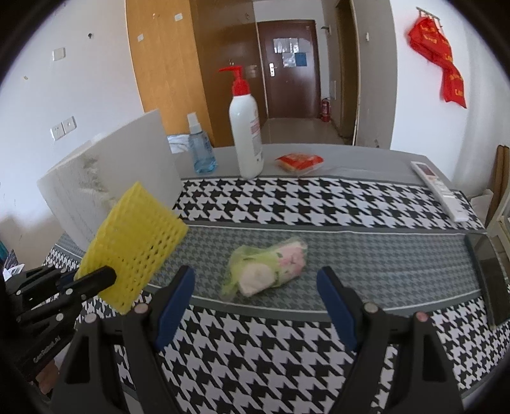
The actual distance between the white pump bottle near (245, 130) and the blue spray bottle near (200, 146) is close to 11.2cm.
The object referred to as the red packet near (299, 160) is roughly 8.2cm long.
